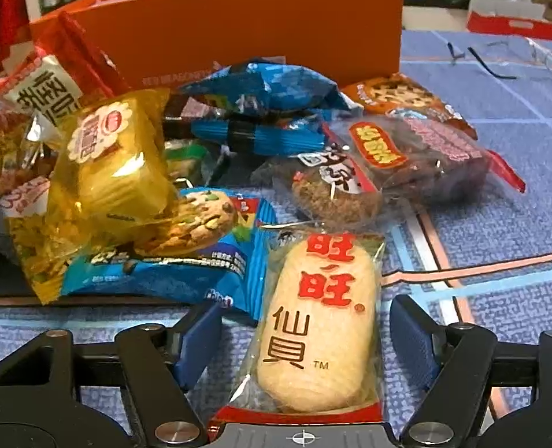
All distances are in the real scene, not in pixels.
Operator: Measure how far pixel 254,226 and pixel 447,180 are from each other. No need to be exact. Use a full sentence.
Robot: The distance from pixel 254,226 to pixel 447,180 is 10cm.
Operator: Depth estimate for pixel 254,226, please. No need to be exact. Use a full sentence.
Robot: The depth at pixel 254,226 is 18cm.
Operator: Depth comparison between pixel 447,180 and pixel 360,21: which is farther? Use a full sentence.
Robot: Comparing pixel 447,180 with pixel 360,21, the object at greater depth is pixel 360,21.
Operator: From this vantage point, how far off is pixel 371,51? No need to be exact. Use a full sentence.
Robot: The distance between the lens and pixel 371,51 is 30cm.
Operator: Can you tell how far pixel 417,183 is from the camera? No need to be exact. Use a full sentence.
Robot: The z-distance from the camera to pixel 417,183 is 20cm.
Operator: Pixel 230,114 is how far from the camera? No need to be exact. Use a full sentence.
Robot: From where the picture was taken, pixel 230,114 is about 24cm away.
